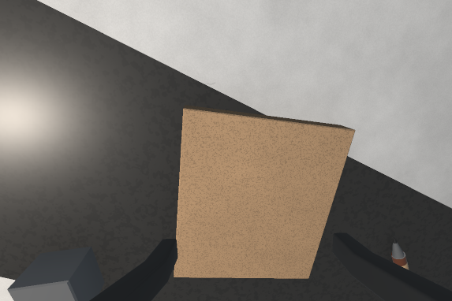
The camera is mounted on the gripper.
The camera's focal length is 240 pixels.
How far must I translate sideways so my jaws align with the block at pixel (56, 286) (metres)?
Left by 0.137m.
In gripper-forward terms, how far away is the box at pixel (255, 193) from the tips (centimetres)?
6.9cm.
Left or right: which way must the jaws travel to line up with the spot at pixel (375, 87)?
Right.
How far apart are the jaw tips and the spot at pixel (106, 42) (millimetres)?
158mm.
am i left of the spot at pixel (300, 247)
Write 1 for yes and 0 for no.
1
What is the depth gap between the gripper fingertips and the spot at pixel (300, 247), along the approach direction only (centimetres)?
8.4cm.
